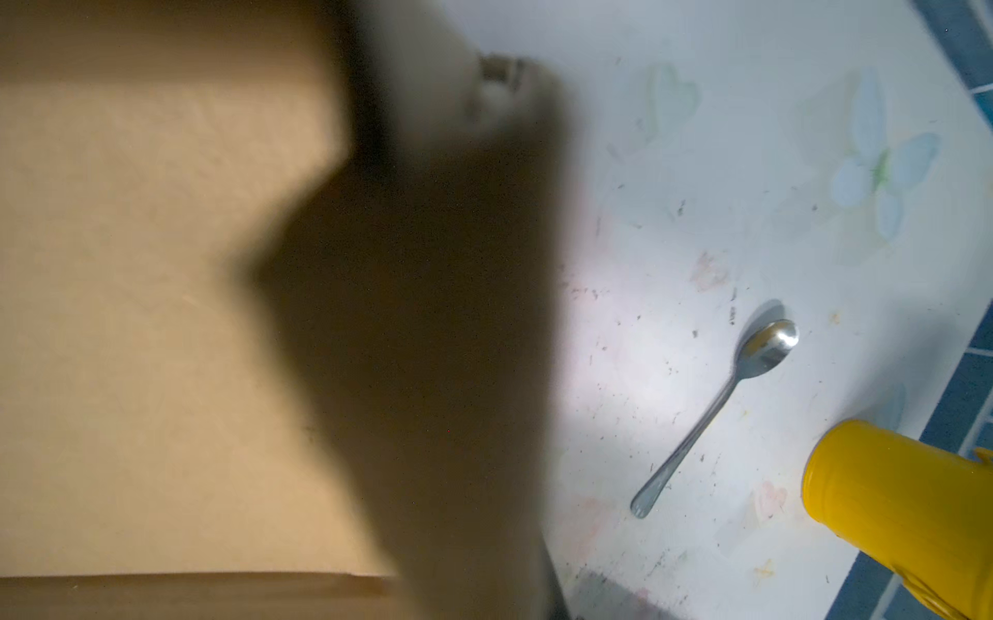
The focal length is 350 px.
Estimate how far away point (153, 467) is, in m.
0.158
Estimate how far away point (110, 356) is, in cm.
14.5
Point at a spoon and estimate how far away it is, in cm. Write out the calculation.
Pixel: (773, 341)
Edge pixels: (632, 499), (789, 320)
Apparent size = √((789 − 632)² + (499 − 320)²) = 238 px
Actual size ≈ 15.8 cm
Depth = focal length × actual size / apparent size = 350 × 15.8 / 238 = 23.2 cm
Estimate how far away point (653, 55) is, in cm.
19.6
